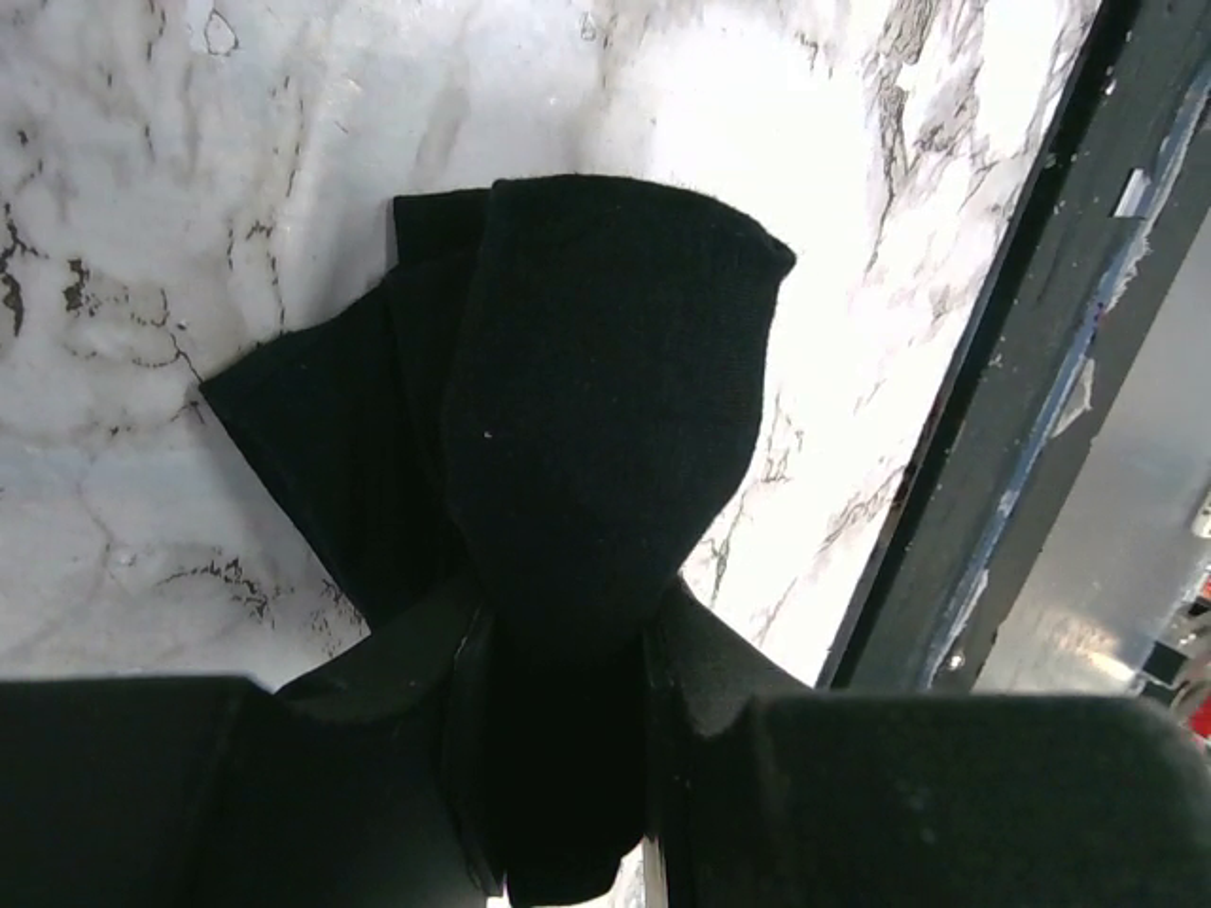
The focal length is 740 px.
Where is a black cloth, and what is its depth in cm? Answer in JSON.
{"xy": [526, 415], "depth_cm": 9.3}
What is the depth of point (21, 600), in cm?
10.7
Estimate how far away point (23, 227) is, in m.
0.090
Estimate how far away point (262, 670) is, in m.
0.135
